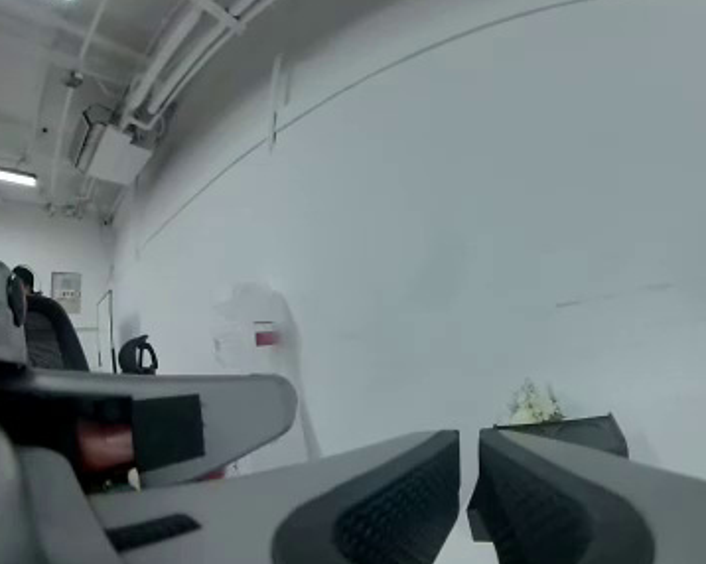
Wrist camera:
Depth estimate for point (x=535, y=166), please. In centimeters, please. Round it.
From the lens, point (x=535, y=166) is about 72 cm away.
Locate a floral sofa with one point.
This image doesn't seem to have a floral sofa in it.
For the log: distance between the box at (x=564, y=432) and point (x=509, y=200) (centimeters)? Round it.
The actual distance between the box at (x=564, y=432) and point (x=509, y=200) is close to 64 cm.
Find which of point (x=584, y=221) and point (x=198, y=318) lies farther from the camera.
Between point (x=584, y=221) and point (x=198, y=318), the more distant from the lens is point (x=198, y=318).
